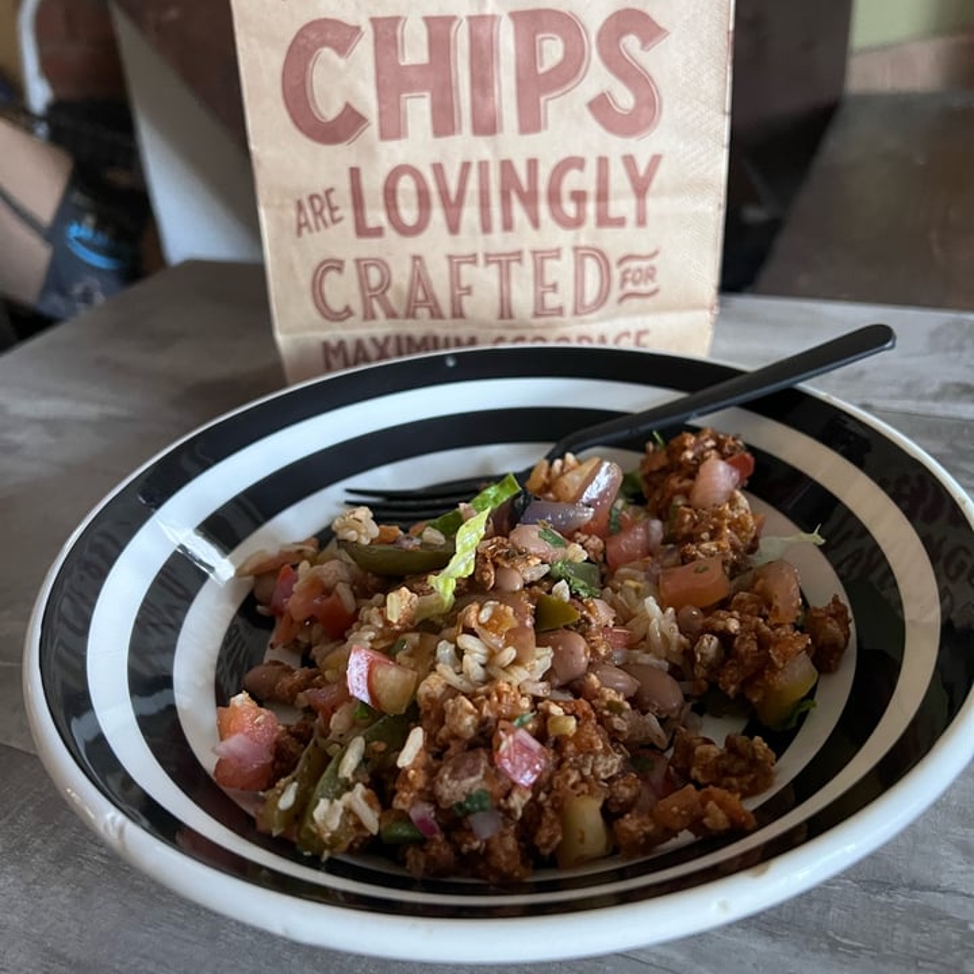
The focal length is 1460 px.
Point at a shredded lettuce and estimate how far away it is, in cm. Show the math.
Location: (463, 544)
Edges: (422, 618), (507, 474)
Apparent span = sqrt((507 - 422)^2 + (618 - 474)^2) = 167 px
Real span: about 3.7 cm
Distance = focal length * real span / apparent span = 1460 * 3.7 / 167 = 32.3 cm
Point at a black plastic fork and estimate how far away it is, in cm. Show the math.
Location: (640, 422)
Edges: (352, 503), (892, 333)
Apparent span = sqrt((892 - 352)^2 + (503 - 333)^2) = 566 px
Real span: about 14.8 cm
Distance = focal length * real span / apparent span = 1460 * 14.8 / 566 = 38.2 cm
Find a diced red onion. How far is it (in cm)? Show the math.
Location: (521, 756)
Edges: (506, 733), (536, 779)
Apparent span = sqrt((536 - 506)^2 + (779 - 733)^2) = 55 px
Real span: about 1.1 cm
Distance = focal length * real span / apparent span = 1460 * 1.1 / 55 = 29.2 cm
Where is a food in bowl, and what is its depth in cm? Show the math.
Location: (528, 667)
Edges: (219, 754), (836, 597)
Apparent span = sqrt((836 - 219)^2 + (754 - 597)^2) = 637 px
Real span: about 13.5 cm
Distance = focal length * real span / apparent span = 1460 * 13.5 / 637 = 30.9 cm
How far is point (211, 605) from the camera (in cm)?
35.1
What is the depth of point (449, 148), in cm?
41.0
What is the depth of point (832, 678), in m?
0.314
